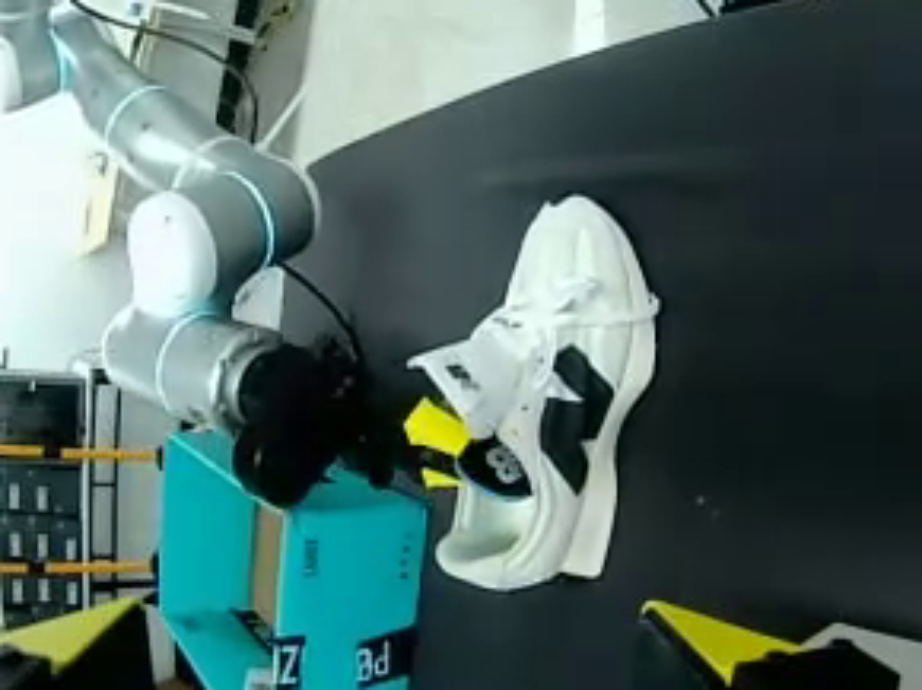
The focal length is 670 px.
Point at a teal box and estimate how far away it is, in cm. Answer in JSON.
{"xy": [338, 561], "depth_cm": 59.8}
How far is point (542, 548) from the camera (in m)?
0.44
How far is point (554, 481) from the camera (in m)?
0.43
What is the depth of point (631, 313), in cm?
42.9
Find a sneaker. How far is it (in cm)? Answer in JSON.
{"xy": [548, 376], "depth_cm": 42.9}
